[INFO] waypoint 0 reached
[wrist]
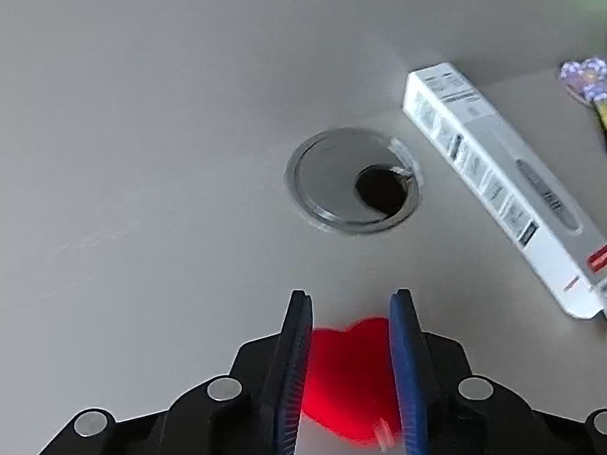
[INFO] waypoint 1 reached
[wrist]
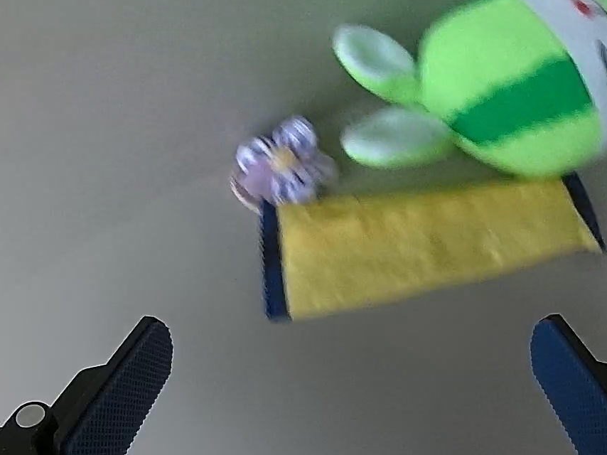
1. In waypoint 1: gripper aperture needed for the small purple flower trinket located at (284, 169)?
0.041 meters.
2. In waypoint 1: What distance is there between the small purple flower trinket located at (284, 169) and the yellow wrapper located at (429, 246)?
0.068 meters.
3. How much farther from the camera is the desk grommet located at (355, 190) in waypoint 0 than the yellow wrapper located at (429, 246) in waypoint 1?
0.031 meters.
